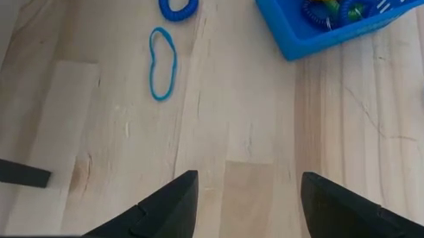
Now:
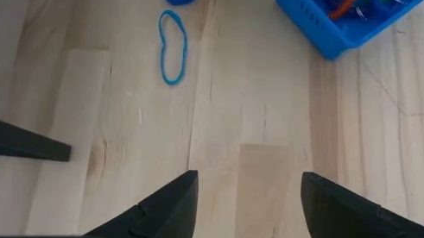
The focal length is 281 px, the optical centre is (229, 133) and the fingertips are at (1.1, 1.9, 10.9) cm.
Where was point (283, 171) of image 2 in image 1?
[267, 188]
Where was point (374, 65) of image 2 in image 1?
[356, 88]
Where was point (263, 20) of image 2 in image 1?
[251, 39]
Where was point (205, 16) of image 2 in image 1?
[196, 34]
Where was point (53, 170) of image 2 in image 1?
[31, 195]
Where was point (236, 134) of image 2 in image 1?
[222, 150]
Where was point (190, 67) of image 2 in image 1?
[179, 83]
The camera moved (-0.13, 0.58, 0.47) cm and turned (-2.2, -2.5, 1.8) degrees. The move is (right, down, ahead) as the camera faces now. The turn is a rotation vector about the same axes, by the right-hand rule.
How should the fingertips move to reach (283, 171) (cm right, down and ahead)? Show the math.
Match in image 1: (267, 188)
Lens distortion: small
Corrected for the turn = (267, 188) rotated by (2.2, 2.5, -1.8) degrees = (281, 176)
Shift in y = 176 - 171 = 5 px, too small to triangulate
Estimated depth ≈ 25.9 cm
Right of the camera = (x - centre x) × depth / focal length = (283 - 229) × 25.9 / 281 = 5.0 cm
Down from the camera = (y - centre y) × depth / focal length = (171 - 133) × 25.9 / 281 = 3.5 cm
From the fingertips = (right, down, depth) - fingertips = (5.0, 3.5, 25.9) - (1.1, 1.9, 10.9) = (3.9, 1.6, 15.0) cm
Would the fingertips close on that exact spot? no
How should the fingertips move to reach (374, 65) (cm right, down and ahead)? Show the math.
Match in image 1: (356, 88)
Lens distortion: small
Corrected for the turn = (356, 88) rotated by (2.2, 2.5, -1.8) degrees = (370, 71)
Shift in y = 71 - 65 = 6 px, too small to triangulate
Estimated depth ≈ 28.4 cm
Right of the camera ≈ 14.8 cm
Down from the camera ≈ -7.0 cm
From the fingertips = (right, down, depth) - fingertips = (14.8, -7.0, 28.4) - (1.1, 1.9, 10.9) = (13.7, -8.9, 17.5) cm
Would the fingertips close on that exact spot? no
